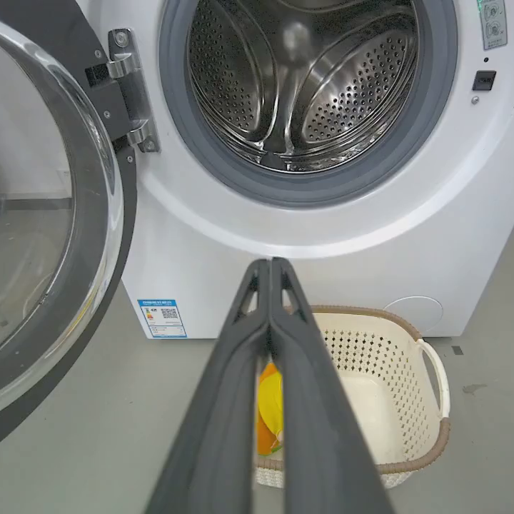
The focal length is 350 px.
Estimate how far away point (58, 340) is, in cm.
28.3
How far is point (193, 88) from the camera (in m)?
0.426
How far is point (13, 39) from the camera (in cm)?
21.9
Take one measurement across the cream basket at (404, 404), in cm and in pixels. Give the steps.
True size ≈ 23.1 cm
Edge pixels: (365, 308), (429, 463)
Apparent size = √((429 − 365)² + (463 − 308)²) = 168 px
